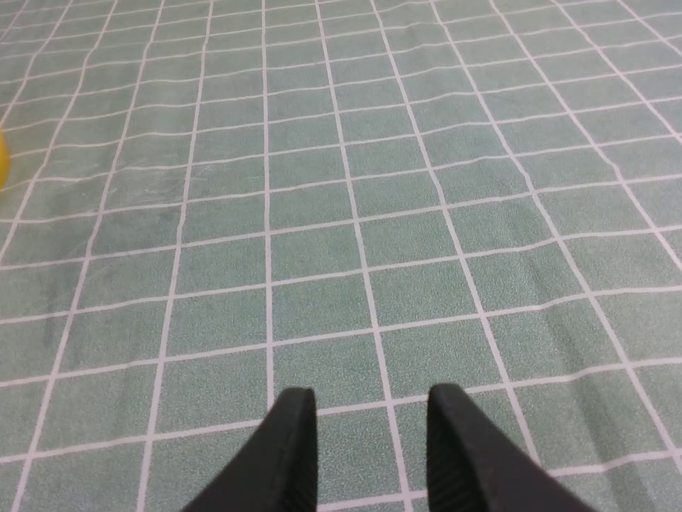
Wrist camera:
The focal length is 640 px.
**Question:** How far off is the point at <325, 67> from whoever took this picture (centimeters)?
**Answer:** I'd say 49.5 cm.

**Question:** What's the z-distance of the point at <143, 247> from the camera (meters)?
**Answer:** It's roughly 0.350 m from the lens.

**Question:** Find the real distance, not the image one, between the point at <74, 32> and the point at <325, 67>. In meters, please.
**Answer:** I get 0.266 m.

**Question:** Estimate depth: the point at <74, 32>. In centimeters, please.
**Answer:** It's roughly 60.3 cm from the lens.

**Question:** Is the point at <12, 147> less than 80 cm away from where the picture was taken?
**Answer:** yes

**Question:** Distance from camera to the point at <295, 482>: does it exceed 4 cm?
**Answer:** yes

